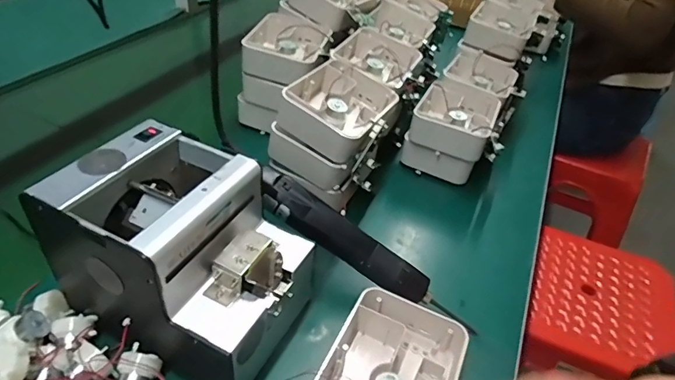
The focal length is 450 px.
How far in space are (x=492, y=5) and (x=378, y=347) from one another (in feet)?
2.184

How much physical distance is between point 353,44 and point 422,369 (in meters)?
0.450

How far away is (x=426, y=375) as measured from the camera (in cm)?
39.0

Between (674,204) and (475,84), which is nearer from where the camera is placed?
(475,84)

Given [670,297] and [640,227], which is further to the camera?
[640,227]

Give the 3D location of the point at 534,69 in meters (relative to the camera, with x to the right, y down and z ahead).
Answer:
(0.381, -0.233, 0.876)

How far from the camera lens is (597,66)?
1090 mm

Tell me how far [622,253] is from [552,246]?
13.0cm

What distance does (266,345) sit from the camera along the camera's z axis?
1.182 feet

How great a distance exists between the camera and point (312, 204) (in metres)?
0.428

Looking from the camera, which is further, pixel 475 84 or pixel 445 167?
pixel 475 84

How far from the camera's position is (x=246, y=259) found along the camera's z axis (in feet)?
1.141

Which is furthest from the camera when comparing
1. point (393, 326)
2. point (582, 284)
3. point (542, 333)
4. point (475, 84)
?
point (582, 284)

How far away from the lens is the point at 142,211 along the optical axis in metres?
0.356

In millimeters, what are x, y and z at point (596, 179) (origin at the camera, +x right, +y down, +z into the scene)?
(656, -26, 1150)

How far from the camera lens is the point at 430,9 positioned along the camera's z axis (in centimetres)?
78.4

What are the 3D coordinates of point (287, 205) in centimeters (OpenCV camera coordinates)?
(-4.7, 1.5, 42.6)

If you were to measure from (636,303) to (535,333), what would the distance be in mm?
208

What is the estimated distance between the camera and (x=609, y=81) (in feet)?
3.563

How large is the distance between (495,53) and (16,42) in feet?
2.937

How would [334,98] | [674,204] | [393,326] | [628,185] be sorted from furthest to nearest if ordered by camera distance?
[674,204] → [628,185] → [334,98] → [393,326]

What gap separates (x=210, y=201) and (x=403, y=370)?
0.227 m

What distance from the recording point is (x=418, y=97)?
59.8 cm
